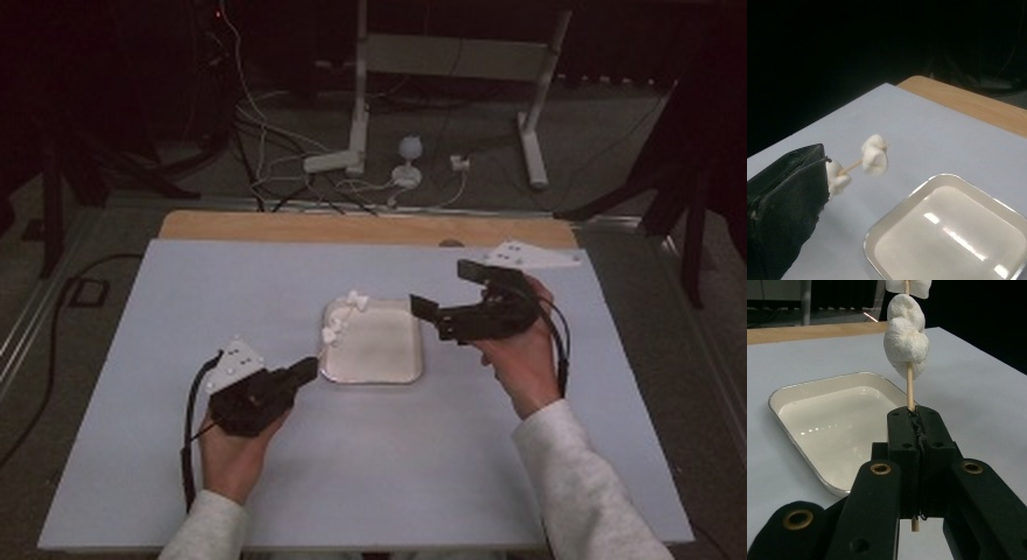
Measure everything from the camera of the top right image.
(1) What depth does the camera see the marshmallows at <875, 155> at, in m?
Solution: 0.176 m.
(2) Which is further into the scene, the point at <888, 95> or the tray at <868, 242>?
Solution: The point at <888, 95>.
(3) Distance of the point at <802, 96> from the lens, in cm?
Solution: 92.8 cm.
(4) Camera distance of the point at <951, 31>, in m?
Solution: 1.432 m.
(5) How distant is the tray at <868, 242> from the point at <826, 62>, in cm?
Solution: 79.0 cm.
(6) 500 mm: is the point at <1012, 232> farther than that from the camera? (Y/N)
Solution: N.
